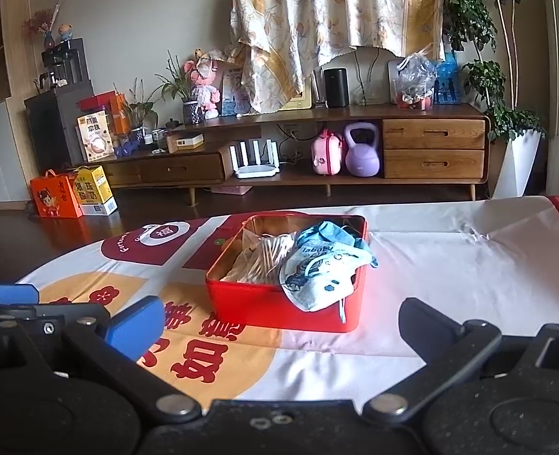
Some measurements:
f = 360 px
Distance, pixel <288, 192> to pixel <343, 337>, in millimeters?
Approximately 1679 mm
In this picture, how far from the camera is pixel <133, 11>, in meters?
Approximately 1.908 m
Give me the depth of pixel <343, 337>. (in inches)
Approximately 15.1 in
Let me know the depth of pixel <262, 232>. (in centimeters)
Approximately 56.8 cm
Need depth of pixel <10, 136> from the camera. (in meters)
Approximately 2.271 m
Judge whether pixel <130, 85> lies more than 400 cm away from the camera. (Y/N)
N
